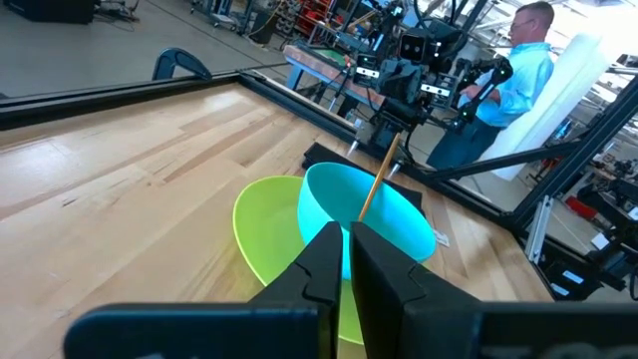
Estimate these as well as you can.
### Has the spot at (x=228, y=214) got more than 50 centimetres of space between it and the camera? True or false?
false

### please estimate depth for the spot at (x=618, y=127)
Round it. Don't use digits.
sixty-two centimetres

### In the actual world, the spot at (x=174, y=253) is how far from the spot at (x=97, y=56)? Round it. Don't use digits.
three hundred twenty-two centimetres

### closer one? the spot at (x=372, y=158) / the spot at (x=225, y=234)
the spot at (x=225, y=234)

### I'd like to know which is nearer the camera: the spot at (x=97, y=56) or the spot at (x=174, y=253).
the spot at (x=174, y=253)

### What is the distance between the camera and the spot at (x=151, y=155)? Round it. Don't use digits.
thirty-eight centimetres

